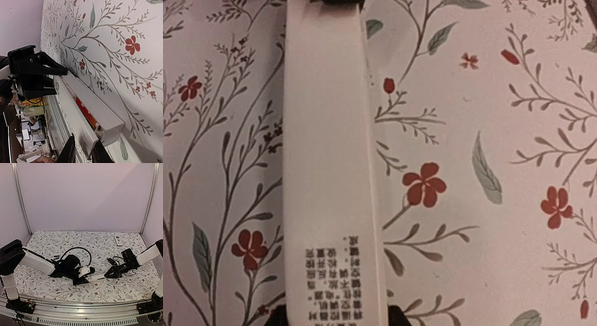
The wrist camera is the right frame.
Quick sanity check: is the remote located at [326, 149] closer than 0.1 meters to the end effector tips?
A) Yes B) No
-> A)
